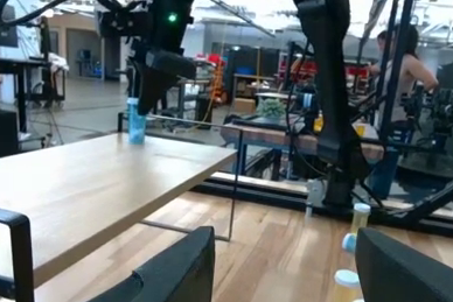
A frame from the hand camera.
1. Would it be wrong to say the white cap located at (345, 276) is in the right half of the picture?
No
2. If a rail moved the gripper sideways until it reached the white cap located at (345, 276), would it carry the gripper right or left in the camera image?
Right
